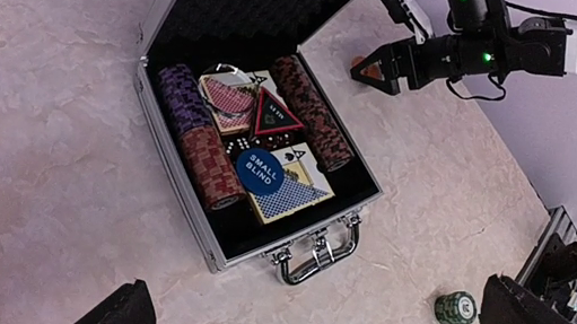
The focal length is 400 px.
Q: How far to the side of the end effector does the blue disc lie, in centimeters? Format: JSON Positive means right.
A: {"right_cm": -4.6}
Q: In this picture, how far from the camera is the blue disc, in centimeters? Format: JSON
A: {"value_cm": 36.4}
